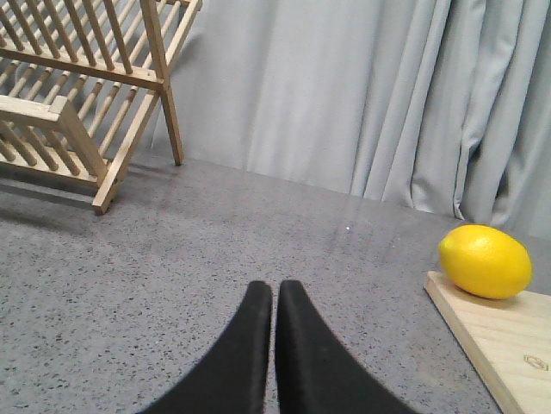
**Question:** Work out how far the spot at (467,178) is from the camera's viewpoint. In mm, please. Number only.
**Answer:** 755

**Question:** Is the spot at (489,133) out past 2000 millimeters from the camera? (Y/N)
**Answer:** N.

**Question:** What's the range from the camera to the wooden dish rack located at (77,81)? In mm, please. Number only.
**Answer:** 546

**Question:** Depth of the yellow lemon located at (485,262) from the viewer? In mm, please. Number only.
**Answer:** 374

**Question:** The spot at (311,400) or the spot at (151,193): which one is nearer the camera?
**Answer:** spot at (311,400)

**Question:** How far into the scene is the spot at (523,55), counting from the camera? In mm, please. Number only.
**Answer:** 680

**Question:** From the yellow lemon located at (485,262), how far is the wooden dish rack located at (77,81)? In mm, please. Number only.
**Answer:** 509

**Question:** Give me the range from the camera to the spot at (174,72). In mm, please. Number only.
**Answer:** 738

